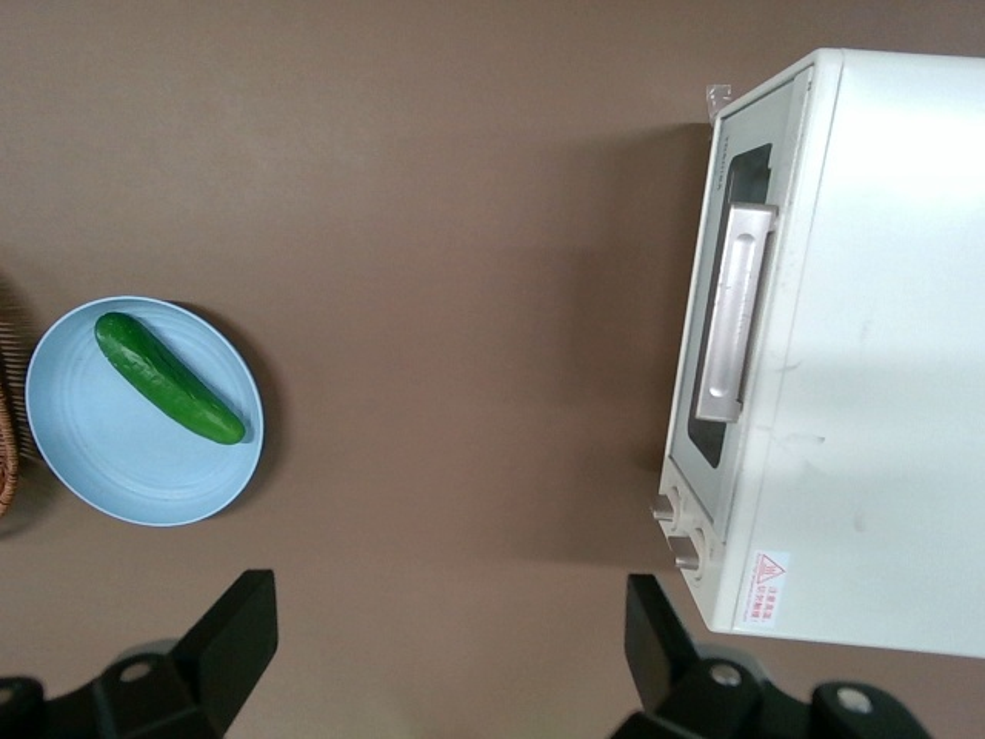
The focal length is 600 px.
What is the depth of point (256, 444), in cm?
56.4
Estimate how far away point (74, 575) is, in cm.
62.1
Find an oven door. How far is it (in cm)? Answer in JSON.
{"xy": [724, 324], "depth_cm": 35.8}
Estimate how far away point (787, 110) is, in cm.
34.7
